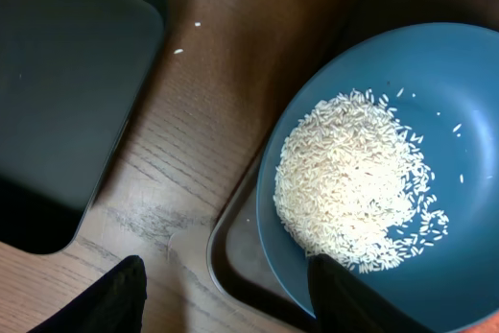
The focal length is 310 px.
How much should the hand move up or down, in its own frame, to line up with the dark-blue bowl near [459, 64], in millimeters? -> 41 up
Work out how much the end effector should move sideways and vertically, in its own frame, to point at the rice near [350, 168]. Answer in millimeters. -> 88 to the right / 30 down
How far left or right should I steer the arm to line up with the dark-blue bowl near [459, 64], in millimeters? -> 146 to the right
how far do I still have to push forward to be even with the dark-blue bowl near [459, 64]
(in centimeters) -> 13.1
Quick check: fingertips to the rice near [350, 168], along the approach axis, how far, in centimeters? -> 12.6
